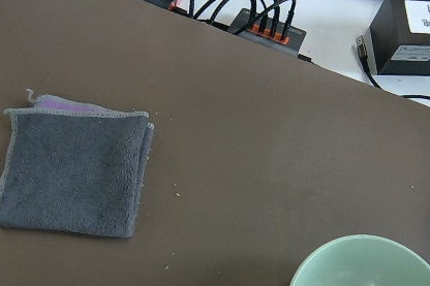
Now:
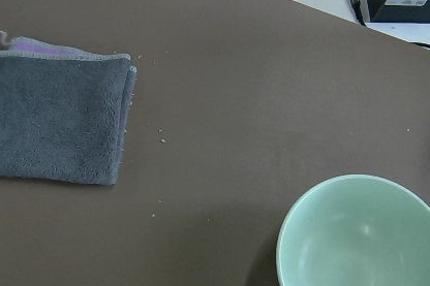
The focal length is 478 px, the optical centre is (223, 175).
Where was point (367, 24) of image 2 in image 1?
[374, 77]
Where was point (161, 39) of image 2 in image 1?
[178, 97]
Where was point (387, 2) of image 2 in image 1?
[393, 57]
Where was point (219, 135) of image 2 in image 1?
[231, 190]
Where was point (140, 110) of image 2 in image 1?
[156, 165]
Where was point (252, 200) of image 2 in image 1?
[262, 254]
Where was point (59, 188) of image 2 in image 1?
[78, 240]
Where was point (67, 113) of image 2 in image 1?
[88, 168]
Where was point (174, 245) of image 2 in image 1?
out of view
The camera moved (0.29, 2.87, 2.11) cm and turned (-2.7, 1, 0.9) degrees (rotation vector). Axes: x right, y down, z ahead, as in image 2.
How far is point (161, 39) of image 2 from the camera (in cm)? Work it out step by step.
Match in image 1: (178, 97)
Lens distortion: small
Corrected for the turn = (178, 97) rotated by (2.7, -1, -0.9) degrees = (168, 74)
Shift in y = 74 - 39 = 35 px
Pixels from centre = 74 - 175 = -101 px
Depth = (focal length * move down - pixels from centre * move ahead) / shift = (478 * 2.87 - (-101) * 2.11) / 35 = (1371.86 - (-213.11)) / 35 = 1584.97 / 35 = 45.3 cm
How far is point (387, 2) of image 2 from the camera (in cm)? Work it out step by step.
Match in image 1: (393, 57)
Lens distortion: small
Corrected for the turn = (393, 57) rotated by (2.7, -1, -0.9) degrees = (384, 31)
Shift in y = 31 - 2 = 29 px
Pixels from centre = 31 - 175 = -144 px
Depth = (focal length * move down - pixels from centre * move ahead) / shift = (478 * 2.87 - (-144) * 2.11) / 29 = (1371.86 - (-303.84)) / 29 = 1675.7 / 29 = 57.8 cm
